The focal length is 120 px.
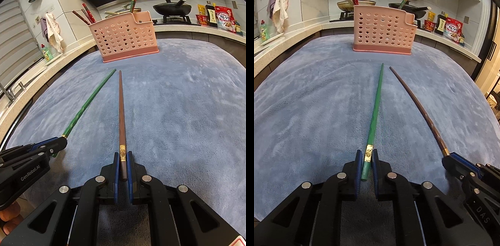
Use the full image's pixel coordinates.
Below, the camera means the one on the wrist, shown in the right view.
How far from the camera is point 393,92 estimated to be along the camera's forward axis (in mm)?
192

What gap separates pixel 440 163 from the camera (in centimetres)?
12.9

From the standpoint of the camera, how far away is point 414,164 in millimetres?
126

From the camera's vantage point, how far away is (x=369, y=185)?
4.20 inches

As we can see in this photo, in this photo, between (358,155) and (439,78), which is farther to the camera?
(439,78)

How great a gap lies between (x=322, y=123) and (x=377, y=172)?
0.096m

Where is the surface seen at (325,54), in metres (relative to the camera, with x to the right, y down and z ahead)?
(-0.140, -0.192, 0.262)

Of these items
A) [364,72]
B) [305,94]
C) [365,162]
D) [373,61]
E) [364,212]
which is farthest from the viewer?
[373,61]

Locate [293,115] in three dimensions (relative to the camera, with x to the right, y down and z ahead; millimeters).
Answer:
(-122, -10, 138)

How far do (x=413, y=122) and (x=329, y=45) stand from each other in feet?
1.222

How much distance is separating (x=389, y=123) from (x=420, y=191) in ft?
0.327

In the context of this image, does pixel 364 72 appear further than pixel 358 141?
Yes

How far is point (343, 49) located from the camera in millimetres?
290

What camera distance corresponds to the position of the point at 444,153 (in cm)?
13.6

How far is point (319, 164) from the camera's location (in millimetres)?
110

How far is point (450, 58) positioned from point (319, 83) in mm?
567

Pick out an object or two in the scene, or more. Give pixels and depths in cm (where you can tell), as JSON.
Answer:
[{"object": "green soap bottle", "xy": [264, 31]}, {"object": "blue plush cloth", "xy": [300, 105], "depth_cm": 15.1}, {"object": "pink perforated utensil holder", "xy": [383, 32], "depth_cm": 24.8}, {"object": "green chopstick", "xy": [377, 105], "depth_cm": 16.6}]

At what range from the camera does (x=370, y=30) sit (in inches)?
9.42
